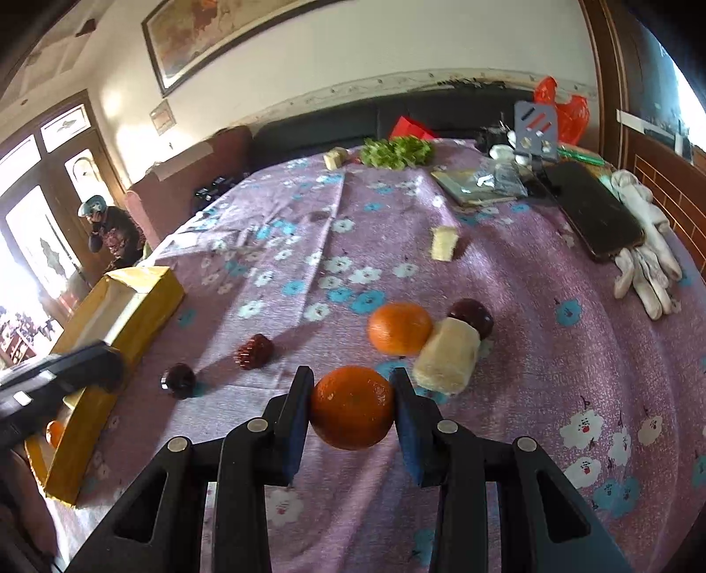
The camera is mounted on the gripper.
camera to pixel column 165, row 218 distance pls
Round it.
Answer: Pixel column 165, row 218 appears at a camera distance of 1.10 metres.
Check whether the distance from the camera to pixel column 249, row 410 is below 0.3 metres. True or false?
Answer: True.
Between pixel column 420, row 127 and pixel column 360, row 414, which is nearer the lens?
Answer: Comparing pixel column 360, row 414 and pixel column 420, row 127, the smaller distance from the camera belongs to pixel column 360, row 414.
Tell me whether pixel column 555, row 388 is closer to the camera than pixel column 545, row 230. True or false?
Answer: True.
I'd like the distance from the camera to pixel column 520, row 111. Round it.
Answer: Along the camera's viewing axis, pixel column 520, row 111 is 0.22 metres out.
distance pixel column 520, row 111 and pixel column 249, row 410
Round it.
Answer: Going straight from pixel column 520, row 111 to pixel column 249, row 410 covers 0.41 metres.
